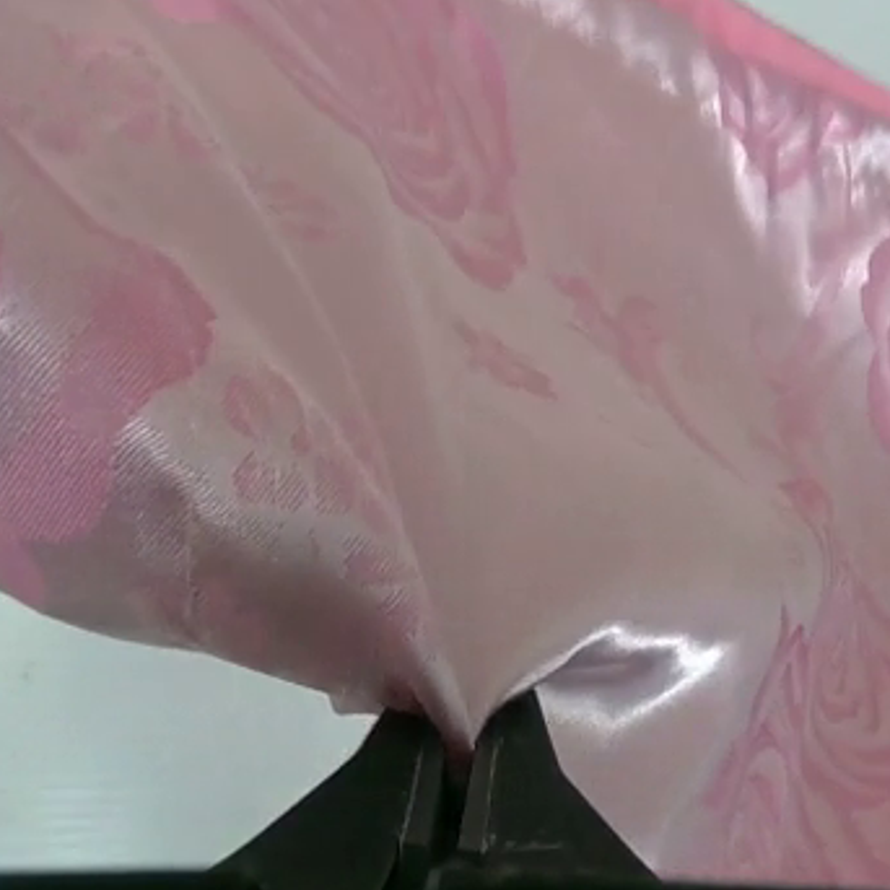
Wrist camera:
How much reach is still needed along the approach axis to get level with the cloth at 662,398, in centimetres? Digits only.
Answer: 22.4
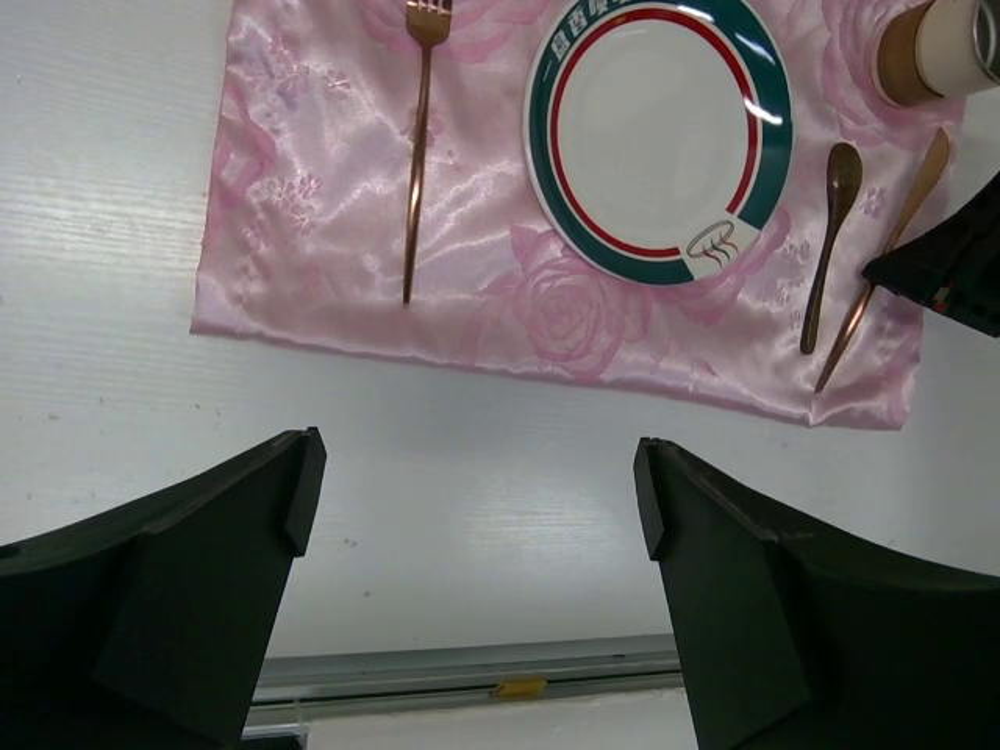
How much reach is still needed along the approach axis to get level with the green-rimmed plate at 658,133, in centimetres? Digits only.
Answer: 31.3
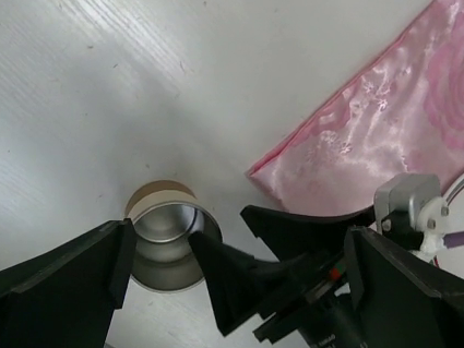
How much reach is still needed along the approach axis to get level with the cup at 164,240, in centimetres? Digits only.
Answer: 12.3
